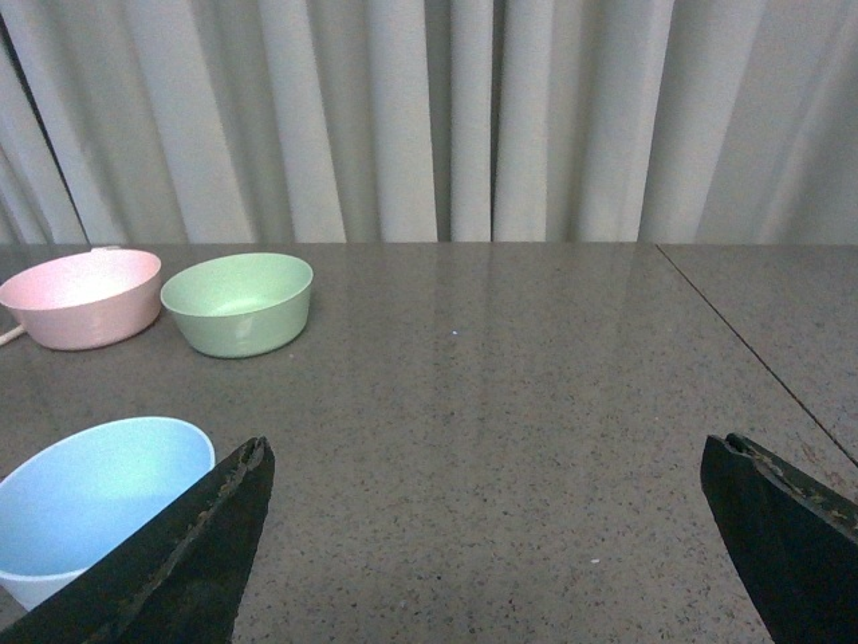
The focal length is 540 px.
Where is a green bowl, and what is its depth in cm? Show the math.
Position in the image: (255, 322)
Endpoints: (173, 315), (308, 296)
Apparent span = √((308 − 173)² + (315 − 296)²) = 136 px
True span ≈ 10.0 cm
Depth = focal length × true span / apparent span = 540 × 10.0 / 136 = 39.7 cm
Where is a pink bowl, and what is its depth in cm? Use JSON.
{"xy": [70, 314], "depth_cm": 40.2}
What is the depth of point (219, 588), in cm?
7.9
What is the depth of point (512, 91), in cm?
54.9
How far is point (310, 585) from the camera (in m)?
0.248
